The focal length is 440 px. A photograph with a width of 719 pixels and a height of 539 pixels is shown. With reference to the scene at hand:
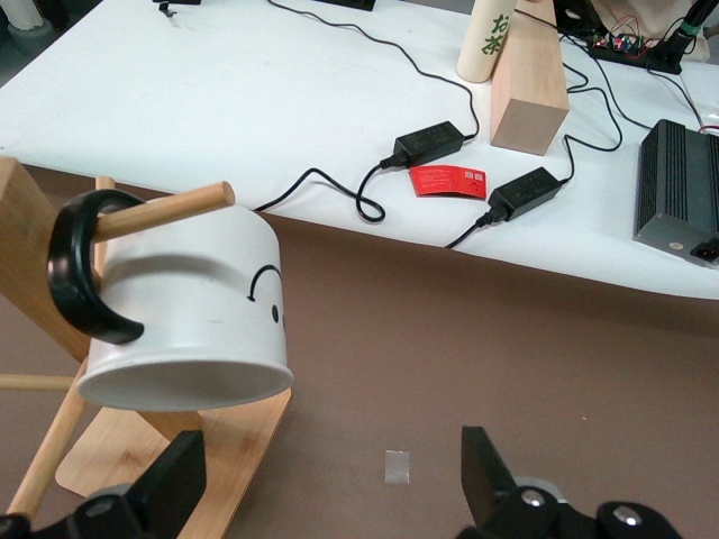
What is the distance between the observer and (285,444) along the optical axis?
426 mm

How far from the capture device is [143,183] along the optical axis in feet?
1.98

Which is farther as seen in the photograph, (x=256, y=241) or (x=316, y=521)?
(x=316, y=521)

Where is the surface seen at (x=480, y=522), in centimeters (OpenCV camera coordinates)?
(3.1, 6.6, 11.5)

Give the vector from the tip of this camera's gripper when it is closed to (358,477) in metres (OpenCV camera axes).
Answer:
(0.006, 0.133, 0.252)

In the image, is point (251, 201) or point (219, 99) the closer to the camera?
point (251, 201)

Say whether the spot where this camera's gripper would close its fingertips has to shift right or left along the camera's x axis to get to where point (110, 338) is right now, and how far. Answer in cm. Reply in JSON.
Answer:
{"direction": "left", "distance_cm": 8.8}

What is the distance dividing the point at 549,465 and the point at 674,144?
1.874 feet

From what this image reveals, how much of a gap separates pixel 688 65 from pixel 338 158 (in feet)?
2.84

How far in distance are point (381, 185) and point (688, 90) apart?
74.7 cm

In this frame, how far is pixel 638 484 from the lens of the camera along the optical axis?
44.2cm

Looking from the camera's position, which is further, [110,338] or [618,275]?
[618,275]

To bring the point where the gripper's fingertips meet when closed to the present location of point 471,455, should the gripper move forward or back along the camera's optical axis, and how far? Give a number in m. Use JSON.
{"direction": "back", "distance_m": 0.031}

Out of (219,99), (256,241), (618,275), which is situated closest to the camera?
(256,241)

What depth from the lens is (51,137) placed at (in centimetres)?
63.3

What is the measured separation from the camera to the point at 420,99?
0.78 m

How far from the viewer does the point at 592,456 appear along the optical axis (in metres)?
0.45

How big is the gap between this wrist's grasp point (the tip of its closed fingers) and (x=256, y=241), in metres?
0.10

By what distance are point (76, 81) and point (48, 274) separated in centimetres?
72.9

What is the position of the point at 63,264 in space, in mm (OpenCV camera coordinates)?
(-108, -4, 156)

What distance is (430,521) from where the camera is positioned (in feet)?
1.32

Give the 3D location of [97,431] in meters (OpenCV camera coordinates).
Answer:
(-0.250, 0.148, 0.406)

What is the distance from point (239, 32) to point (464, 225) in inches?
23.49

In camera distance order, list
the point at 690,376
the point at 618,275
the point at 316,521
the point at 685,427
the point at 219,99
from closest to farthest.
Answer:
the point at 316,521, the point at 685,427, the point at 690,376, the point at 618,275, the point at 219,99

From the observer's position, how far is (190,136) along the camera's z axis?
26.19 inches

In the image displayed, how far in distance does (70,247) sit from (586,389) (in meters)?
0.51

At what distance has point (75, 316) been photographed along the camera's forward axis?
15.8 cm
